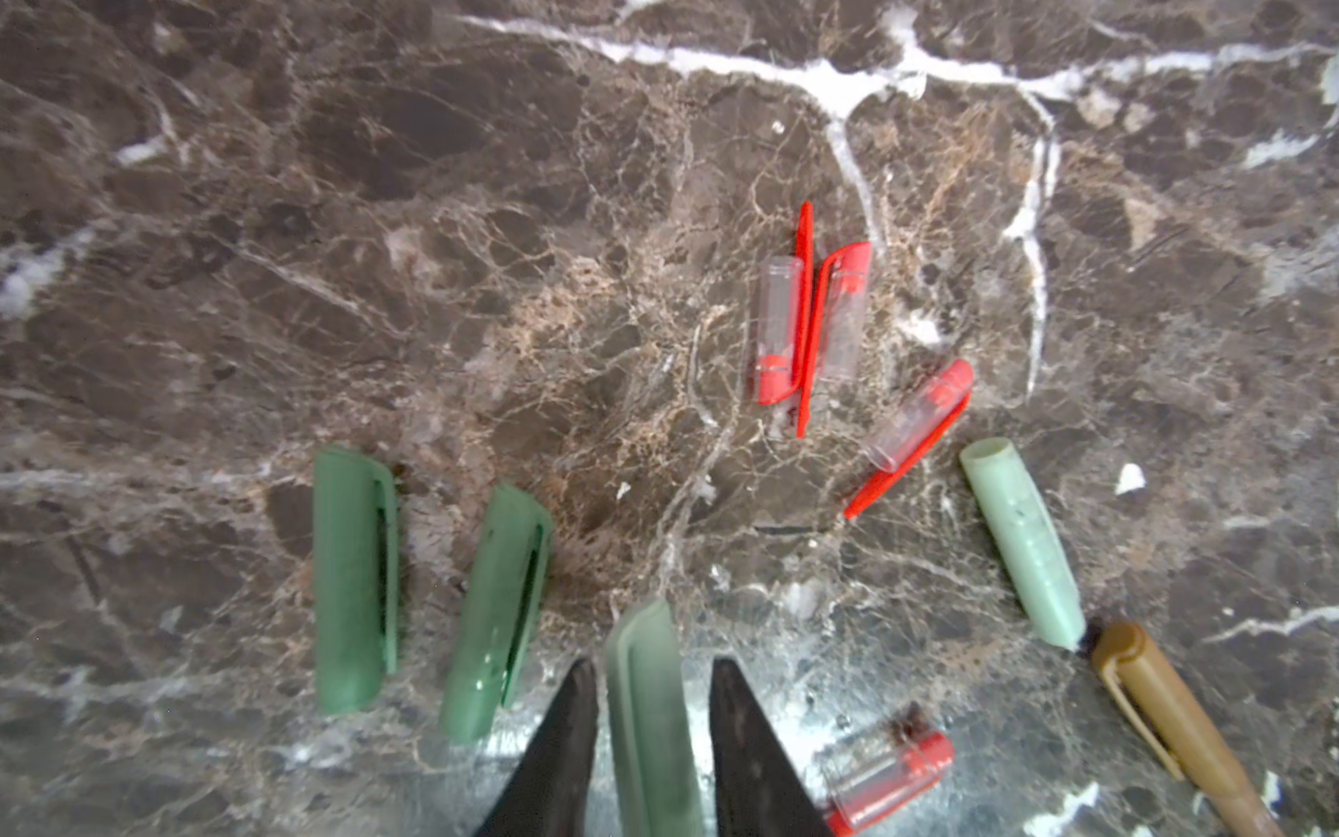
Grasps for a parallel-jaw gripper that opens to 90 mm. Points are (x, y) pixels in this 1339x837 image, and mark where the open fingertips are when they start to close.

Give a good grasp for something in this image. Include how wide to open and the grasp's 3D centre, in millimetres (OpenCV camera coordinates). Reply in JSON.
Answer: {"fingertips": [[961, 571], [1061, 506]], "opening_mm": 37, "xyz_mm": [106, 33, 138]}

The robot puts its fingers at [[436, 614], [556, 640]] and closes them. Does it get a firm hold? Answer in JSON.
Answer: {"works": true}

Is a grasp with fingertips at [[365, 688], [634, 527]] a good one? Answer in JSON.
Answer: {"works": false, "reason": "slips"}

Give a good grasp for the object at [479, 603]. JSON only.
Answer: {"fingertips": [[439, 589], [563, 620]]}

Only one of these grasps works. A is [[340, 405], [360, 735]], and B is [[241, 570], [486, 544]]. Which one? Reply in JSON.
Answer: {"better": "A", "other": "blocked"}

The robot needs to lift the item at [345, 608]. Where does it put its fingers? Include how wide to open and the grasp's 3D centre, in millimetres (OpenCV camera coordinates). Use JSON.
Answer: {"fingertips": [[338, 729], [393, 418]], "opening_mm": 74, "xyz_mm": [-72, 37, 117]}

